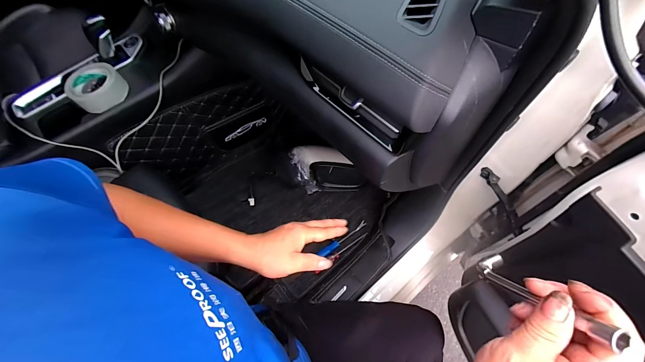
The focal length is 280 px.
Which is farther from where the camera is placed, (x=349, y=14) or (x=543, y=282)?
(x=349, y=14)

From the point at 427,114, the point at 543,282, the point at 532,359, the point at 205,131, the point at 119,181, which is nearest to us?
the point at 532,359

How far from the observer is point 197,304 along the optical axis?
0.217m

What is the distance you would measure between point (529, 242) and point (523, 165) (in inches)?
5.55

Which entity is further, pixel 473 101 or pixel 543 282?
pixel 473 101

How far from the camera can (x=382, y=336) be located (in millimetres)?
559

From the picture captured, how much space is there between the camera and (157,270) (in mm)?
210

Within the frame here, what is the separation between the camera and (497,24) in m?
0.255

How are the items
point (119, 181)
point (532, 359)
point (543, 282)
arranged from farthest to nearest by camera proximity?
1. point (119, 181)
2. point (543, 282)
3. point (532, 359)

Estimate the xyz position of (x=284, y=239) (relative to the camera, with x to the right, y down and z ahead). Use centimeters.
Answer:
(-5.2, 7.9, 37.8)

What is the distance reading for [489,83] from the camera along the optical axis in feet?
0.930

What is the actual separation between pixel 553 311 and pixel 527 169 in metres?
0.361

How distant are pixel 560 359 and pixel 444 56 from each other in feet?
0.809

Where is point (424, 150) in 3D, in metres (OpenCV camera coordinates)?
(0.120, -0.036, 0.330)

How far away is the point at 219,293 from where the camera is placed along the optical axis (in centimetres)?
25.4

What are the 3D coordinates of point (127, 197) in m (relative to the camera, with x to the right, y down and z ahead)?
(-0.224, 0.019, 0.325)

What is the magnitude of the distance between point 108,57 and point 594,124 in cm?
106.4

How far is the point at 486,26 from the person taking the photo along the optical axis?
26.1 centimetres

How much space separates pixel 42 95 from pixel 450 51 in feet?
2.884

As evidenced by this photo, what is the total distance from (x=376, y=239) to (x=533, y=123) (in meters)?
0.465

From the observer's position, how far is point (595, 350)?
0.178 m

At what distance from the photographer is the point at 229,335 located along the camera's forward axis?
0.225 meters

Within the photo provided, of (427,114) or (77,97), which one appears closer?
(427,114)
